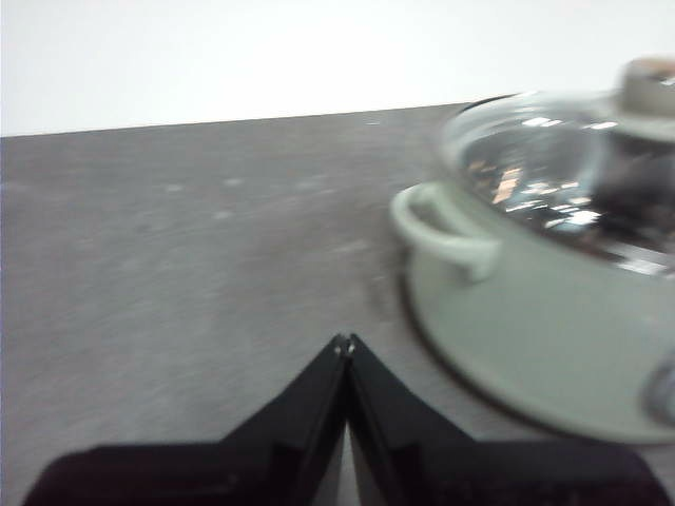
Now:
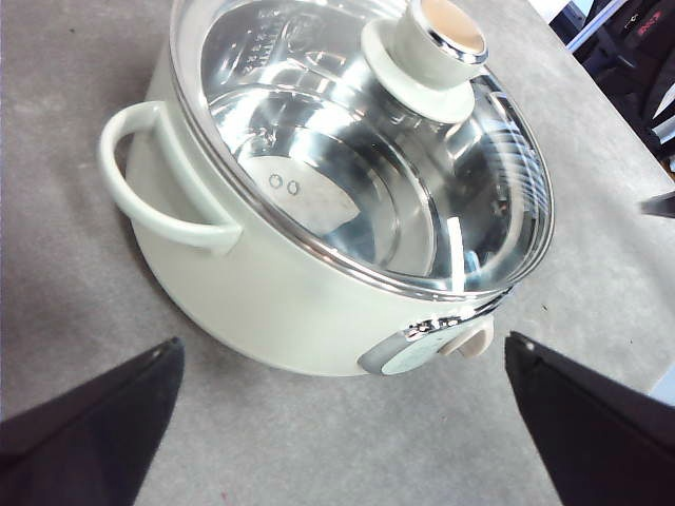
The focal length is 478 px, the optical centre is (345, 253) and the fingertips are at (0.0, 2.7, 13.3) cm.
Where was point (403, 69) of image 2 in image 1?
[641, 113]
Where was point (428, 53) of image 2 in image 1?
[658, 91]
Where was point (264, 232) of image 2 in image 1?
[523, 246]
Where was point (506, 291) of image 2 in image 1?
out of view
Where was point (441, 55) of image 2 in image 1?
[671, 89]
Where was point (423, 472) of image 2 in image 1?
out of view
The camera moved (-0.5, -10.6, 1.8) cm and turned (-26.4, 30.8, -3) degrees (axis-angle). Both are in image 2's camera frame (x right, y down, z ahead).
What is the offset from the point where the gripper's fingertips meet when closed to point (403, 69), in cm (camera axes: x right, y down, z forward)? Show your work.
In image 1: (641, 113)
Lens distortion: small
Without the rotation = (641, 113) rotated by (26.4, -30.8, 3) degrees = (395, -120)
Parallax in y = -120 - 69 = -189 px
Pixels from centre = -120 - 253 = -373 px
Depth = (focal length * move down - pixels from centre * move ahead) / parallax = (478 * (-10.6) - (-373) * 1.8) / (-189) = (-5066.8 - (-671.4)) / (-189) = -4395.4 / (-189) = 23.3 cm
Right of the camera = (x - centre x) * depth / focal length = (403 - 345) * 23.3 / 478 = 2.8 cm
Down from the camera = (y - centre y) * depth / focal length = (69 - 253) * 23.3 / 478 = -9.0 cm
From the fingertips = (right, down, depth) - fingertips = (2.8, -9.0, 23.3) - (0.0, 2.7, 13.3) = (2.8, -11.7, 10.0) cm
Between the fingers? no
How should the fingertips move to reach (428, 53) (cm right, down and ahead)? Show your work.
In image 1: (658, 91)
Lens distortion: small
Without the rotation = (658, 91) rotated by (26.4, -30.8, 3) degrees = (414, -142)
Parallax in y = -142 - 53 = -195 px
Pixels from centre = -142 - 253 = -395 px
Depth = (focal length * move down - pixels from centre * move ahead) / parallax = (478 * (-10.6) - (-395) * 1.8) / (-195) = (-5066.8 - (-711)) / (-195) = -4355.8 / (-195) = 22.3 cm
Right of the camera = (x - centre x) * depth / focal length = (428 - 345) * 22.3 / 478 = 3.9 cm
Down from the camera = (y - centre y) * depth / focal length = (53 - 253) * 22.3 / 478 = -9.3 cm
From the fingertips = (right, down, depth) - fingertips = (3.9, -9.3, 22.3) - (0.0, 2.7, 13.3) = (3.9, -12.0, 9.0) cm
Between the fingers? no
